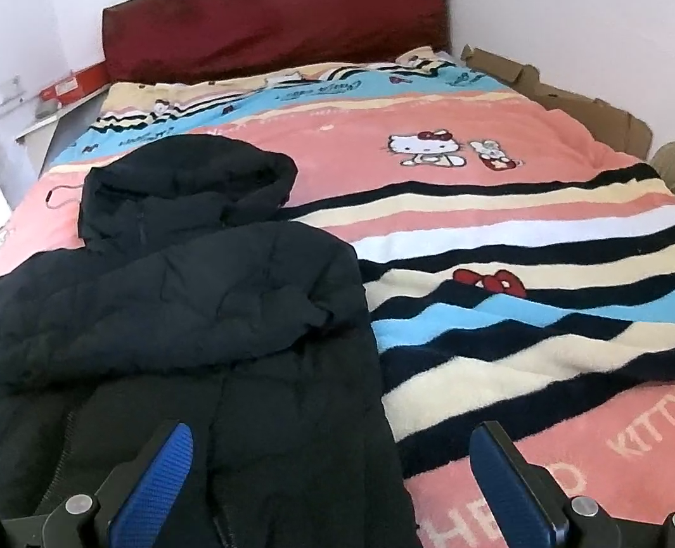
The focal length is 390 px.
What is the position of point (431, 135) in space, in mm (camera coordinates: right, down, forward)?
(195, -293, 773)

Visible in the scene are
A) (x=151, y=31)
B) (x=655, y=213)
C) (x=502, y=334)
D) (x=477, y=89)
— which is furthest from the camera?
(x=151, y=31)

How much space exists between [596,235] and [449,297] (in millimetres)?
267

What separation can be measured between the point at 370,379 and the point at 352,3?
1.58 m

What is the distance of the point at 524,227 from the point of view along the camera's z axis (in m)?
0.47

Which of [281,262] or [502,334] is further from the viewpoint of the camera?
[281,262]

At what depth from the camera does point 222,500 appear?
18.4 cm

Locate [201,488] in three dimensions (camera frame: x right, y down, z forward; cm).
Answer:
(-8.0, 12.3, 19.5)

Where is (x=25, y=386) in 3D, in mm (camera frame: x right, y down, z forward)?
(-313, 101, 289)

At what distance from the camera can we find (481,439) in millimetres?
97

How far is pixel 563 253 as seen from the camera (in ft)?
1.40

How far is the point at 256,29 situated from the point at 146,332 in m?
1.47

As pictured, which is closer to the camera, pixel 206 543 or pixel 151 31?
pixel 206 543

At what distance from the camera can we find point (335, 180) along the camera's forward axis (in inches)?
24.97

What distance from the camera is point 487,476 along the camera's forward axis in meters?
0.09

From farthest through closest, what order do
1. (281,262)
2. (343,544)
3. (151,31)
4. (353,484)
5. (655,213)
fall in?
(151,31) > (655,213) > (281,262) > (353,484) > (343,544)

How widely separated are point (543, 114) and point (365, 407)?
88.1 cm

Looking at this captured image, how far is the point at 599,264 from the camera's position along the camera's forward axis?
0.40 metres

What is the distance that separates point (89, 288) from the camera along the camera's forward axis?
0.36 metres

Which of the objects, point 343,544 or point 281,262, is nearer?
point 343,544

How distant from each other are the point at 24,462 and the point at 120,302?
0.607ft

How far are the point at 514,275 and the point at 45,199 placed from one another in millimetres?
1032

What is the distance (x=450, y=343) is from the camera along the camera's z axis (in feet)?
0.99
